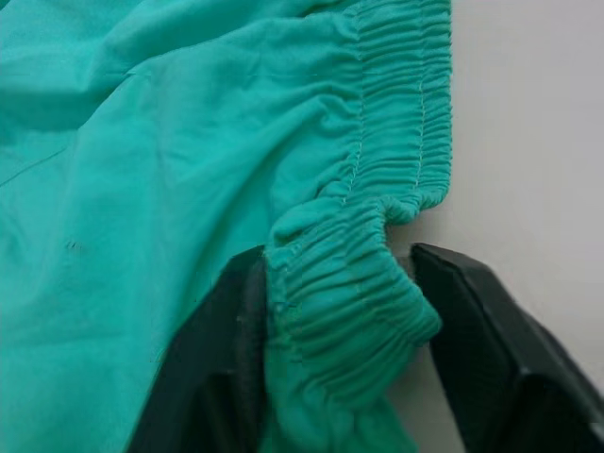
**Where in the image do you see an elastic waistband, and how far from the camera (in cm)? Format: JSON**
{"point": [350, 301], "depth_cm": 7}

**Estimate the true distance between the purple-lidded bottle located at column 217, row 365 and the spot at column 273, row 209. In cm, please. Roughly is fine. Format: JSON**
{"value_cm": null}

